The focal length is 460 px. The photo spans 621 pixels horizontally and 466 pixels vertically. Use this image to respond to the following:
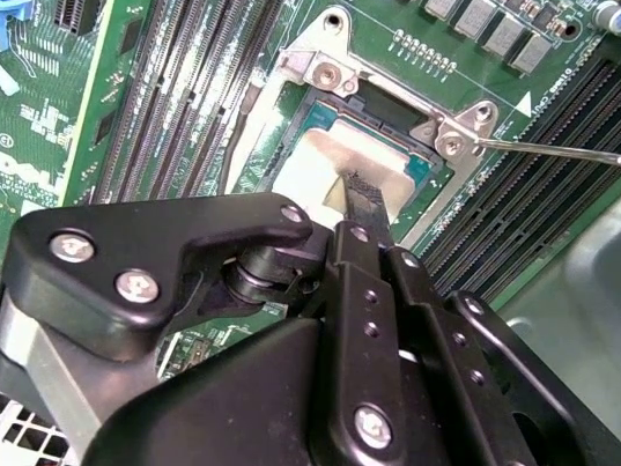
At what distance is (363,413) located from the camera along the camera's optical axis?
0.217 ft

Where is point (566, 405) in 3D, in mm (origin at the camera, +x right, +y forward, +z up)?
(55, 96, -37)

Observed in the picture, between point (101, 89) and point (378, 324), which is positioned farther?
point (101, 89)

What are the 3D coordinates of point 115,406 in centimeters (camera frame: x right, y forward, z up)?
(-2.8, 6.5, -2.5)

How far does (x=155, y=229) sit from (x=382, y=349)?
48 mm

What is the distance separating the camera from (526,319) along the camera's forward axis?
18.3 centimetres

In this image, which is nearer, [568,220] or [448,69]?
[448,69]

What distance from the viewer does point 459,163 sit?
6.15 inches

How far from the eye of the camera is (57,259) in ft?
0.231

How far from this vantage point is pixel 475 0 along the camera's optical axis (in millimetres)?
124

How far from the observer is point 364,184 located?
153 mm

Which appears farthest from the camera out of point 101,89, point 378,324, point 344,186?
point 344,186

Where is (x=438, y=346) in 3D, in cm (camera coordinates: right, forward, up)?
(2.6, 9.2, -2.3)

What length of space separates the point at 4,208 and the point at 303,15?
13.5 cm

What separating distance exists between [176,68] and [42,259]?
0.091 m

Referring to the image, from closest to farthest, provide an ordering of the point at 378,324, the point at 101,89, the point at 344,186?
the point at 378,324, the point at 101,89, the point at 344,186

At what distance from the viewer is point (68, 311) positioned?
69mm

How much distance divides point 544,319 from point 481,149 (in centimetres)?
7.4

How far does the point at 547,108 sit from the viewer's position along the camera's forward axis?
0.480 ft

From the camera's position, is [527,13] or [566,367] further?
[566,367]

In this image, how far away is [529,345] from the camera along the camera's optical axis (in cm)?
17.6

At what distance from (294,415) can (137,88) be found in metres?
0.119

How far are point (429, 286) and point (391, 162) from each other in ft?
0.162
